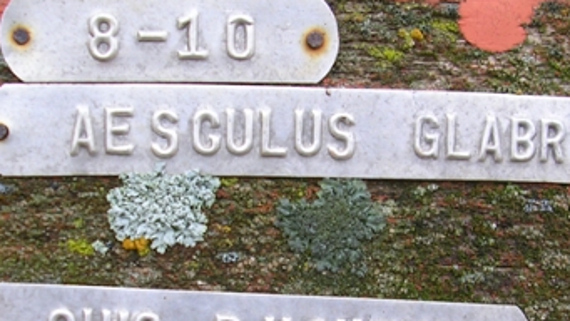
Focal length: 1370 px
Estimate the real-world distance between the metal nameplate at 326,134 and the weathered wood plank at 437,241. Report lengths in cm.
Best guess: 3.7 cm.

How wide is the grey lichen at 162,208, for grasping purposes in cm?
Approximately 2.5 cm.

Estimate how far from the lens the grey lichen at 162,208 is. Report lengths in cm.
It's about 32.7 cm away.

